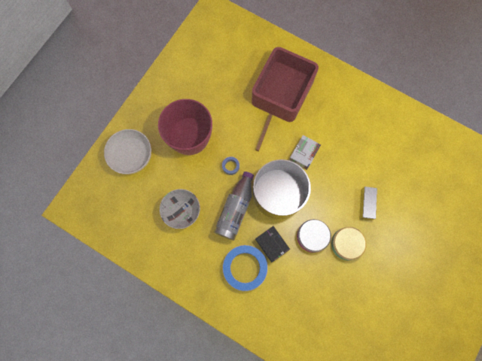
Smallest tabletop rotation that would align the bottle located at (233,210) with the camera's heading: 21°
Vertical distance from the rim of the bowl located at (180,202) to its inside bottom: 4 centimetres
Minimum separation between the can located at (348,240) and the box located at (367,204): 3 centimetres
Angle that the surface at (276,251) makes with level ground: 0°
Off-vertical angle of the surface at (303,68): 1°
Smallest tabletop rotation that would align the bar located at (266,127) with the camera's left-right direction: 70°
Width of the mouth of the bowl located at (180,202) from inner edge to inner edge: 10 centimetres
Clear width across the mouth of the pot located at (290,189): 14 centimetres
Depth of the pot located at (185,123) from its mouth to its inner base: 9 centimetres
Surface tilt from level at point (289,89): 0°
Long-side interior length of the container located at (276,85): 15 centimetres
